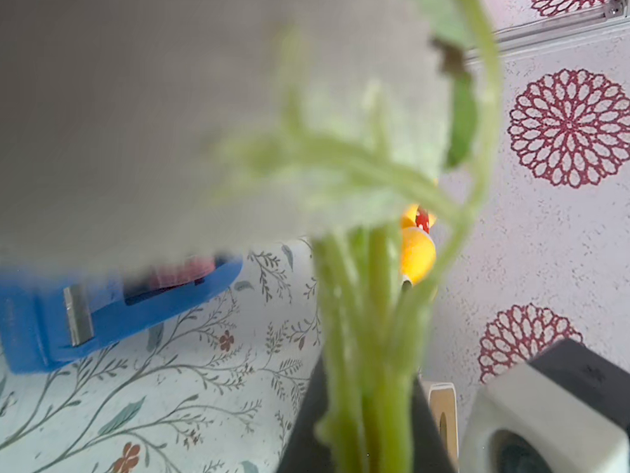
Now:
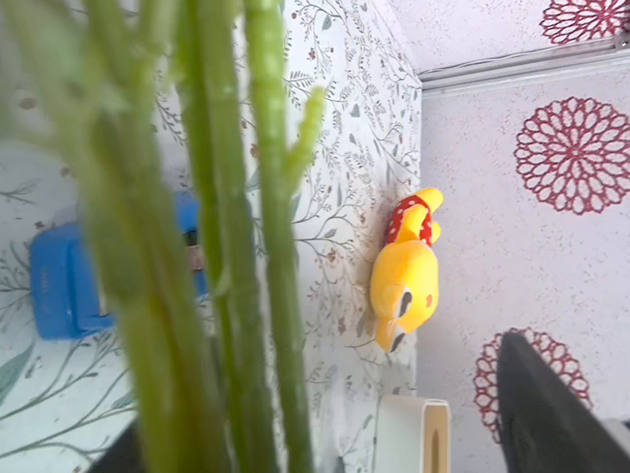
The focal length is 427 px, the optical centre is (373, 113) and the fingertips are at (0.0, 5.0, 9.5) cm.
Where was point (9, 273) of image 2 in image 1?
out of view
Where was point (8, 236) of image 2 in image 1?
out of view
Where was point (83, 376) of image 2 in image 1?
[64, 406]
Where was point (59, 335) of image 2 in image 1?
[32, 368]
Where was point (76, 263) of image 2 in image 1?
[44, 292]
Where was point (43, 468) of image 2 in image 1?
out of view
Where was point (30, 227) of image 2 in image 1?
out of view
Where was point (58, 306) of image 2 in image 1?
[27, 338]
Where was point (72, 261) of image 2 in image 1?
[39, 290]
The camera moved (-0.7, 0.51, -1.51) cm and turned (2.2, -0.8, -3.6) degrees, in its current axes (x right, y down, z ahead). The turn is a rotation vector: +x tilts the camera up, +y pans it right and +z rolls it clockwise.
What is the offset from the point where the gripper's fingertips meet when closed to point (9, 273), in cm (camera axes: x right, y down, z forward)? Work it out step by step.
Same point in image 1: out of view, so can't triangulate
Depth ≈ 20.0 cm
Right of the camera ≈ -17.0 cm
Down from the camera ≈ 7.0 cm
From the fingertips = (right, down, depth) − fingertips = (-17.0, 7.0, 20.0) − (0.0, 5.0, 9.5) = (-17.0, 2.0, 10.5) cm
Would the fingertips close on that exact spot? no
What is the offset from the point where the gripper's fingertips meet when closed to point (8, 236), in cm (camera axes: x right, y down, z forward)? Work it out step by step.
Same point in image 1: out of view, so can't triangulate
Depth ≈ 20.2 cm
Right of the camera ≈ -17.3 cm
Down from the camera ≈ 5.5 cm
From the fingertips = (right, down, depth) − fingertips = (-17.3, 5.5, 20.2) − (0.0, 5.0, 9.5) = (-17.3, 0.5, 10.7) cm
Would the fingertips close on that exact spot? no
